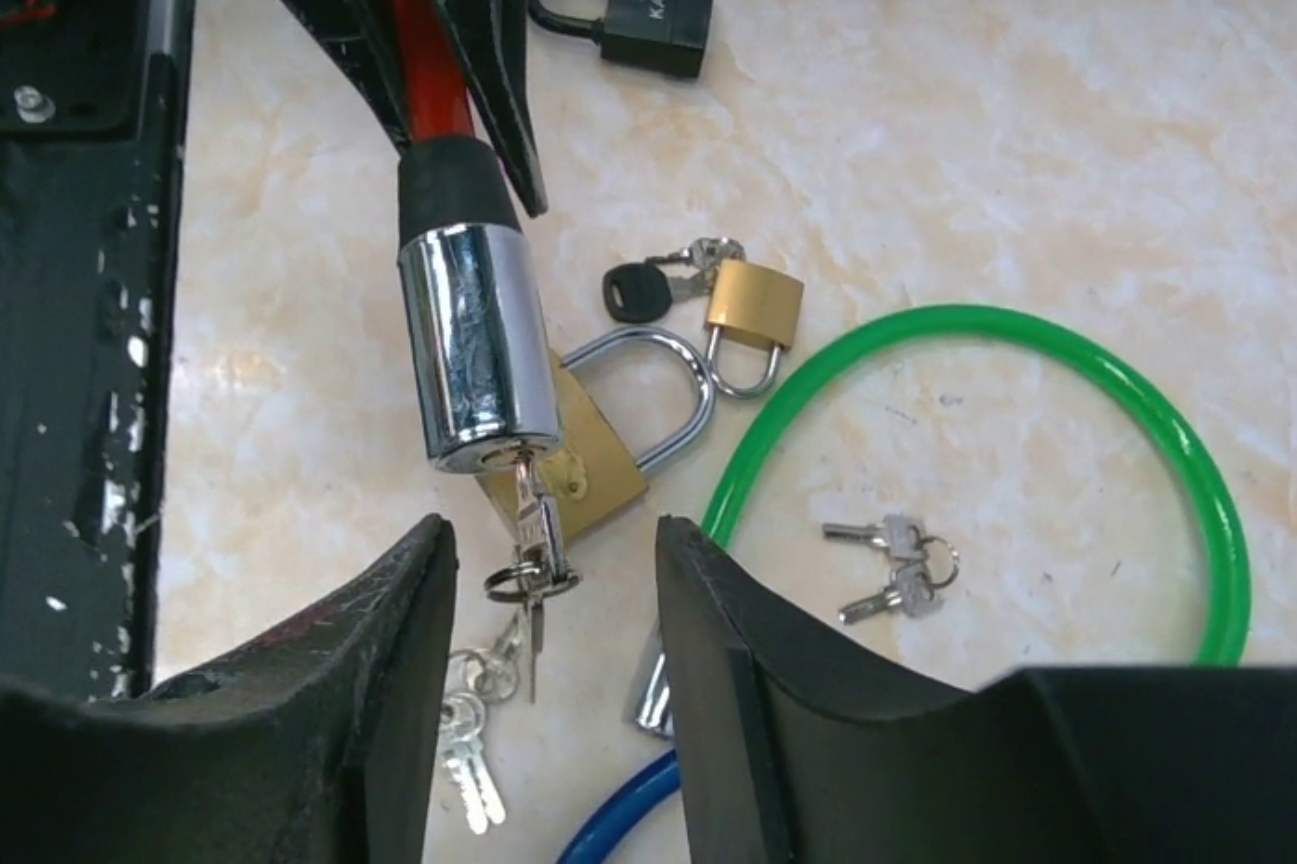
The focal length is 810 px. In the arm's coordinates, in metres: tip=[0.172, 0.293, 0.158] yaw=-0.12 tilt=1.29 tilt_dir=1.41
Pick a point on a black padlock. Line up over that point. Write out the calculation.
Black padlock: at (651, 32)
Spot straight below the gripper: (562, 534)
Gap right in the picture ≈ 0.050 m
Gap up in the picture ≈ 0.267 m
Picture right, in the arm's axes = (cos(yaw), sin(yaw)) = (cos(-0.12), sin(-0.12)) = (0.993, -0.120)
Picture up, in the arm's axes = (-sin(yaw), cos(yaw)) = (0.120, 0.993)
Move = gap right × picture right + gap up × picture up = 0.050 × (0.993, -0.120) + 0.267 × (0.120, 0.993) = (0.082, 0.259) m
New position = tip + move = (0.172, 0.293) + (0.082, 0.259) = (0.254, 0.552) m
Length of the move = √(0.082² + 0.259²) = 0.272 m
Already lined up (within 0.02 m)? 0.272 ≥ 0.02, so no
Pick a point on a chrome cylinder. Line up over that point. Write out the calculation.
Chrome cylinder: at (471, 296)
Spot straight below the gripper: (562, 534)
Gap right in the picture ≈ -0.019 m
Gap up in the picture ≈ 0.035 m
Picture right, in the arm's axes = (cos(yaw), sin(yaw)) = (cos(-0.12), sin(-0.12)) = (0.993, -0.120)
Picture up, in the arm's axes = (-sin(yaw), cos(yaw)) = (0.120, 0.993)
Move = gap right × picture right + gap up × picture up = -0.019 × (0.993, -0.120) + 0.035 × (0.120, 0.993) = (-0.015, 0.037) m
New position = tip + move = (0.172, 0.293) + (-0.015, 0.037) = (0.157, 0.330) m
Length of the move = √((-0.015)² + 0.037²) = 0.040 m
Already lined up (within 0.02 m)? 0.040 ≥ 0.02, so no
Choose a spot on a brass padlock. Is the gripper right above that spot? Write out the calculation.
Brass padlock: at (755, 298)
Spot straight below the gripper: (562, 534)
Gap right in the picture ≈ 0.092 m
Gap up in the picture ≈ 0.139 m
Picture right, in the arm's axes = (cos(yaw), sin(yaw)) = (cos(-0.12), sin(-0.12)) = (0.993, -0.120)
Picture up, in the arm's axes = (-sin(yaw), cos(yaw)) = (0.120, 0.993)
Move = gap right × picture right + gap up × picture up = 0.092 × (0.993, -0.120) + 0.139 × (0.120, 0.993) = (0.108, 0.127) m
New position = tip + move = (0.172, 0.293) + (0.108, 0.127) = (0.280, 0.420) m
Length of the move = √(0.108² + 0.127²) = 0.167 m
Lined up (within 0.02 m)? 0.167 ≥ 0.02, so no
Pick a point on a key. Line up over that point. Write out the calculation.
Key: at (898, 534)
Spot straight below the gripper: (562, 534)
Gap right in the picture ≈ 0.146 m
Gap up in the picture ≈ 0.045 m
Picture right, in the arm's axes = (cos(yaw), sin(yaw)) = (cos(-0.12), sin(-0.12)) = (0.993, -0.120)
Picture up, in the arm's axes = (-sin(yaw), cos(yaw)) = (0.120, 0.993)
Move = gap right × picture right + gap up × picture up = 0.146 × (0.993, -0.120) + 0.045 × (0.120, 0.993) = (0.150, 0.027) m
New position = tip + move = (0.172, 0.293) + (0.150, 0.027) = (0.322, 0.320) m
Length of the move = √(0.150² + 0.027²) = 0.152 m
Already lined up (within 0.02 m)? 0.152 ≥ 0.02, so no
